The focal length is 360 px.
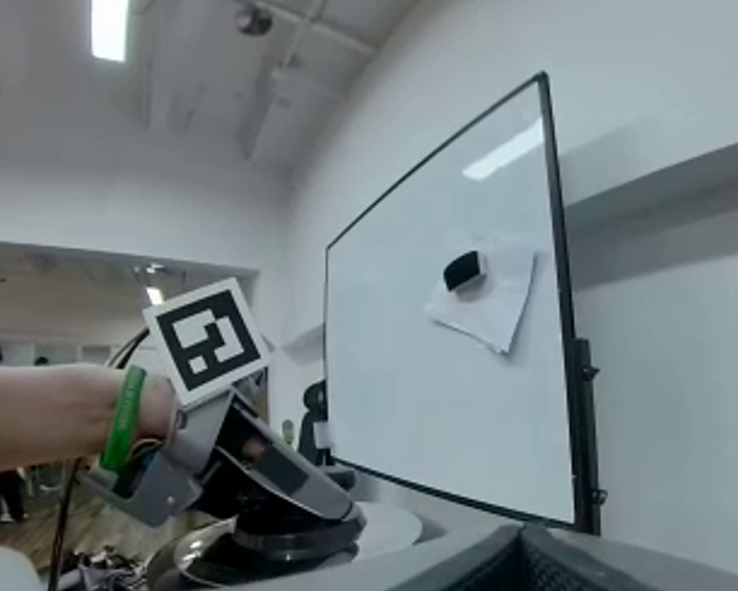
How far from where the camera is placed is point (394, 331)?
104.3 cm

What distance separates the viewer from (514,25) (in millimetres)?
1017

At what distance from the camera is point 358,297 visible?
1.307m

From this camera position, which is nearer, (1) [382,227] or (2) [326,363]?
(1) [382,227]

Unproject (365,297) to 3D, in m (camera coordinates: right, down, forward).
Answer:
(-0.013, 0.008, 1.246)

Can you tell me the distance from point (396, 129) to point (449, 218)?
3.155 ft

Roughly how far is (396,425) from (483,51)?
1.259m

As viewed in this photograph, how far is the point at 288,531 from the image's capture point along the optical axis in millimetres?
245

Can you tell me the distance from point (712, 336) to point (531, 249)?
41.7 cm

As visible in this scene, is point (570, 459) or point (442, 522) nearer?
point (570, 459)

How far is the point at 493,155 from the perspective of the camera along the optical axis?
74.7 centimetres

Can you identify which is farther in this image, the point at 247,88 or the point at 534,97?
the point at 247,88

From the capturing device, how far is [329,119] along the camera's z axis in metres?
2.735

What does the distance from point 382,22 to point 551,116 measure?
5.892 ft

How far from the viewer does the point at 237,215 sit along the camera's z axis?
320.3 centimetres

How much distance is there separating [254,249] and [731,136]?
10.454 feet

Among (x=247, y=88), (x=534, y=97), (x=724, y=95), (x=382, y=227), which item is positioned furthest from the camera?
(x=247, y=88)

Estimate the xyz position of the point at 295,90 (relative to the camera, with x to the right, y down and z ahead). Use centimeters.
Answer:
(-56.7, -136.7, 251.1)

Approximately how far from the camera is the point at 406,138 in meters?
1.533

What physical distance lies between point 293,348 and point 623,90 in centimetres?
263.8

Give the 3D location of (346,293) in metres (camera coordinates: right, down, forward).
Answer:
(-0.085, -0.009, 1.414)

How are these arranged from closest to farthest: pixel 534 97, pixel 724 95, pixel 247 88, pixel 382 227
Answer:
1. pixel 724 95
2. pixel 534 97
3. pixel 382 227
4. pixel 247 88

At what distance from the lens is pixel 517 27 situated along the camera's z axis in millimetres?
1003
